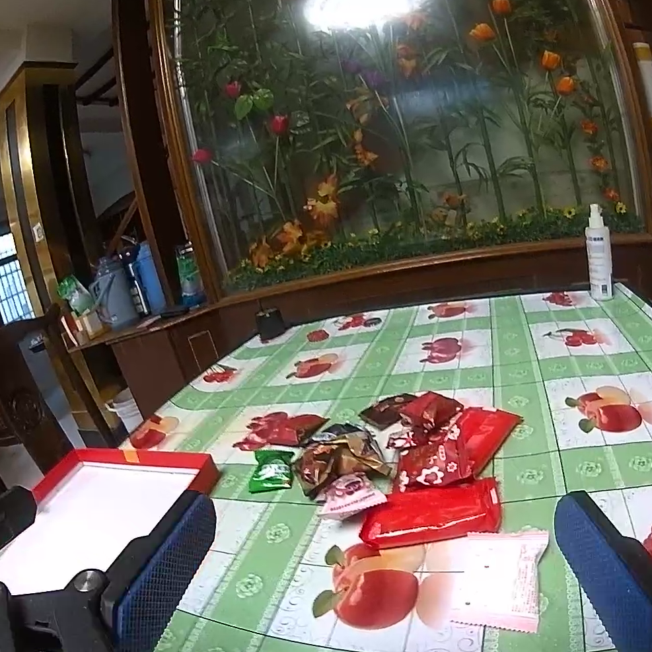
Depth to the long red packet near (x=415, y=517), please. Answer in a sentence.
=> Measured from the camera, the long red packet near (x=415, y=517) is 28.7 cm away.
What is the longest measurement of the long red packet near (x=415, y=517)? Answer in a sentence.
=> The length of the long red packet near (x=415, y=517) is about 10.4 cm.
